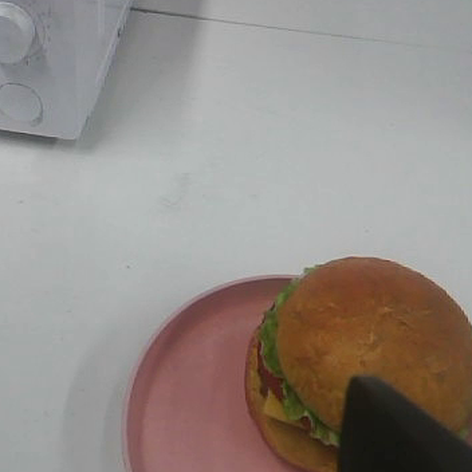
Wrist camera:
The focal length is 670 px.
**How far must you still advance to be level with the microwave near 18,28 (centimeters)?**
36.9 centimeters

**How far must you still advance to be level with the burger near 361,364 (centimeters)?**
14.8 centimeters

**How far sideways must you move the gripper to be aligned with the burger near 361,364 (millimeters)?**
right by 89 millimeters

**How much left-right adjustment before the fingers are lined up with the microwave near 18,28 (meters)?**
left by 0.086 meters

